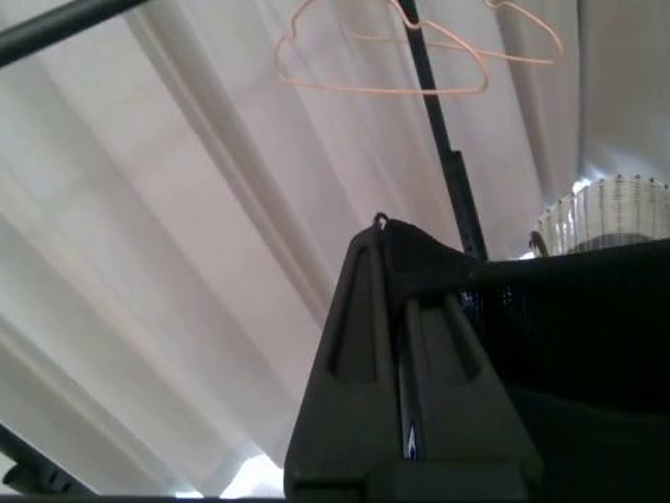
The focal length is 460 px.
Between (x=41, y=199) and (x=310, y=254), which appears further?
(x=310, y=254)

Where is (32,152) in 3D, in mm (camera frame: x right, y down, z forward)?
(-561, -182, 842)

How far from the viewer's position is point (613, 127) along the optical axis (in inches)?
57.04

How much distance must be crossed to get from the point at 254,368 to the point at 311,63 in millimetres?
811

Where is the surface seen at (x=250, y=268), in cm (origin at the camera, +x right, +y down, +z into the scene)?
(-21.4, 4.5, 114.3)

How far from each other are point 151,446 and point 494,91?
139.6cm

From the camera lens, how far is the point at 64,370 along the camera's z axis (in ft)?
3.365

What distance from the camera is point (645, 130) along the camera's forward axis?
1374 mm

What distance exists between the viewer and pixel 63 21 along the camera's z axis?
41.5cm

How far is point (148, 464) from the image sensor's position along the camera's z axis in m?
1.205

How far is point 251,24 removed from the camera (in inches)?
37.17

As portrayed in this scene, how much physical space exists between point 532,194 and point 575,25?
0.534m

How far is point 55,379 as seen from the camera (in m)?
1.017

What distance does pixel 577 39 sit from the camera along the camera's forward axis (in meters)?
1.369

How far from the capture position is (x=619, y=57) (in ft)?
4.348

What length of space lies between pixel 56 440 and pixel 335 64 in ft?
3.572

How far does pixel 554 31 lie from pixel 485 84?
0.289 meters

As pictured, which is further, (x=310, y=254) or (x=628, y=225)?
(x=310, y=254)

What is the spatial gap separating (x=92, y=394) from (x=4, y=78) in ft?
2.308

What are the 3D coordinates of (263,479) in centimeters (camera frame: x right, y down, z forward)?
(-19.5, 61.5, 121.0)

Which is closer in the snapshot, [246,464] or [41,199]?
[41,199]
